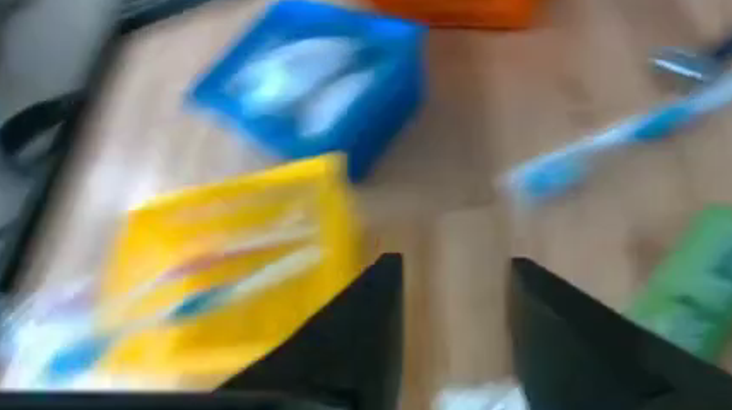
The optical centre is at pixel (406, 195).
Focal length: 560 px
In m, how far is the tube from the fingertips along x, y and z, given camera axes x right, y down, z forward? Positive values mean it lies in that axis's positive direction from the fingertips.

(0.116, 0.019, 0.124)

